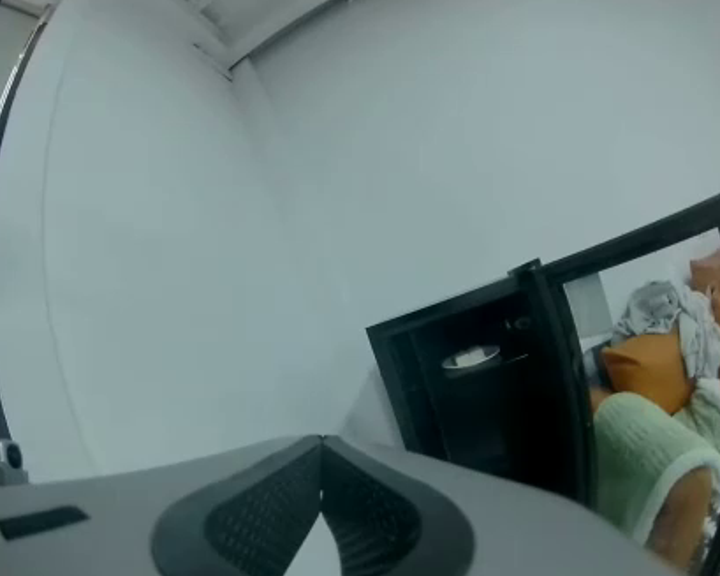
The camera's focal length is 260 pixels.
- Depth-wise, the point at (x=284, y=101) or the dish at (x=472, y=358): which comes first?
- the dish at (x=472, y=358)
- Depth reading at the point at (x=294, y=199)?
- approx. 1134mm
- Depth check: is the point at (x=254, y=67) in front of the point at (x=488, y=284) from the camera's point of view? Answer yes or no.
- no
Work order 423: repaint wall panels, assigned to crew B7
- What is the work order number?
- Work order 423
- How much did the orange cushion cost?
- I can't tell what the cushion cost from a photo.
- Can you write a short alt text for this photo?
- A tilted view from a gripper shows a plain pale wall, black furniture and a heap of cushions and fabric.
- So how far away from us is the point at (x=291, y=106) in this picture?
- approx. 1163mm
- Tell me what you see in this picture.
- I see my gray gripper at the bottom, large pale walls, a black piece of furniture with a shallow dish on it, and orange cushions with pale green and gray fabric at the right.
